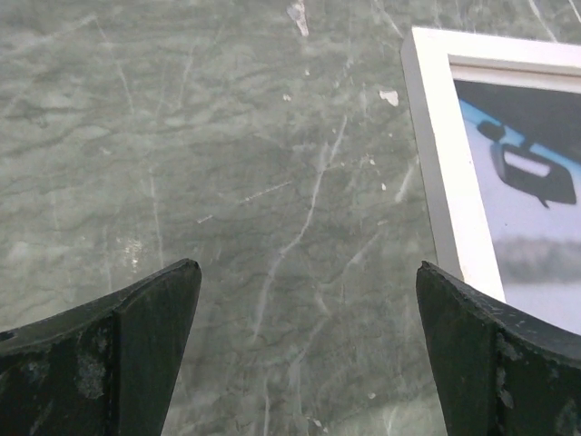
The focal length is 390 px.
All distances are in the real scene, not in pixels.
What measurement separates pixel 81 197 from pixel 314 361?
0.13m

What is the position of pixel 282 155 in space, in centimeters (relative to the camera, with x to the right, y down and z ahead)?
(-0.4, -3.3, 21.0)

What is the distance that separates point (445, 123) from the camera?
0.21 m

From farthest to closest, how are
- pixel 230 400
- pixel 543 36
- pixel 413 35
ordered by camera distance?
pixel 543 36 > pixel 413 35 > pixel 230 400

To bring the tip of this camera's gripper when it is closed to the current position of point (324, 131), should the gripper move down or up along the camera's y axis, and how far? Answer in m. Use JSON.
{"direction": "up", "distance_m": 0.067}

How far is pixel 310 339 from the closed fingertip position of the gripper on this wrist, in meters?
0.05

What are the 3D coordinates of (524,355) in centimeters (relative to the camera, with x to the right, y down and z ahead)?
(4.2, 2.5, 6.6)

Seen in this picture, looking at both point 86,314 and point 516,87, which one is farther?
point 516,87

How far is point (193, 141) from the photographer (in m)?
0.21

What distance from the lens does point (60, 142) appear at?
0.20 meters

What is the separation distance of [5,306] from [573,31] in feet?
1.29

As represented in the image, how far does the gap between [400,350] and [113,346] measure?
13.2 cm

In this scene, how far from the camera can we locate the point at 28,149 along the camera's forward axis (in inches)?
7.66

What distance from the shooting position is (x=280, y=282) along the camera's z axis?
185mm

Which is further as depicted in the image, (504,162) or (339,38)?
(339,38)

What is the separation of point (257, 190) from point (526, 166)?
0.509 ft

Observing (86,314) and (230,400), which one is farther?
(230,400)

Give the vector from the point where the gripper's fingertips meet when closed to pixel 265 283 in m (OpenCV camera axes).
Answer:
(-0.018, 0.012, 0.035)

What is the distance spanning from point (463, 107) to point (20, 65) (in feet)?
0.79

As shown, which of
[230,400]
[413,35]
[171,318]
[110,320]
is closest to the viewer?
[110,320]

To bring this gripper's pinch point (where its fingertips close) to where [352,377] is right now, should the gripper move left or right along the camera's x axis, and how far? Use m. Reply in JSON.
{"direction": "right", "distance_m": 0.022}

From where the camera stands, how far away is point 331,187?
20.7 centimetres

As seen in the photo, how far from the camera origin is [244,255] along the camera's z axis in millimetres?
188

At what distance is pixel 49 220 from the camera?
18.4cm

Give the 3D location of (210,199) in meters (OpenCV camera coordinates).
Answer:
(-0.039, -0.009, 0.196)

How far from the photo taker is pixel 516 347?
69 mm

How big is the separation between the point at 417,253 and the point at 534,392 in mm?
138
